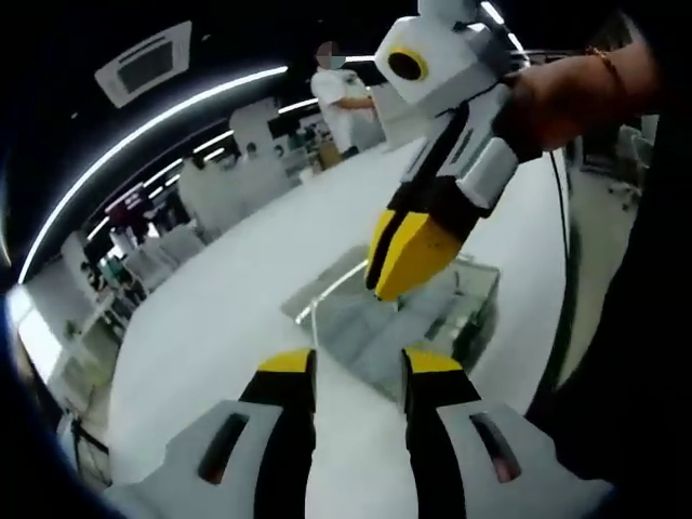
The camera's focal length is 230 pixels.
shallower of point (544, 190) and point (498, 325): Point (498, 325)
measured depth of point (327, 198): 30.9 in
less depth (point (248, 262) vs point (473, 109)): Point (473, 109)
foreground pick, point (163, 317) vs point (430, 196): Point (430, 196)
